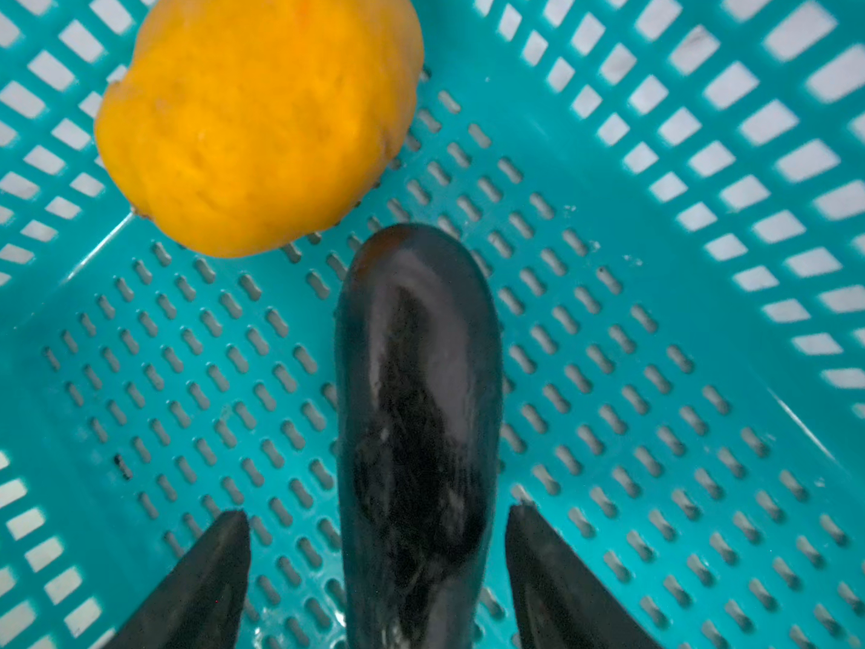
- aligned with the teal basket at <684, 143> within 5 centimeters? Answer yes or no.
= No.
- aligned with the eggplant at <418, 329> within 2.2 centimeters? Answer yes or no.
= No.
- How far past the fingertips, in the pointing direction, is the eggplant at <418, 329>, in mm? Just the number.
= 19
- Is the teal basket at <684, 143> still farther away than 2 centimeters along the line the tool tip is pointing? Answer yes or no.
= Yes.
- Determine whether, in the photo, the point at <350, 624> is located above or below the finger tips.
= Below.
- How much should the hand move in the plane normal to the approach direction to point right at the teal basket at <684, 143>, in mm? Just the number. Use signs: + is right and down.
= 80, -74
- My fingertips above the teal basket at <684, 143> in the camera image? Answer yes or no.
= No.
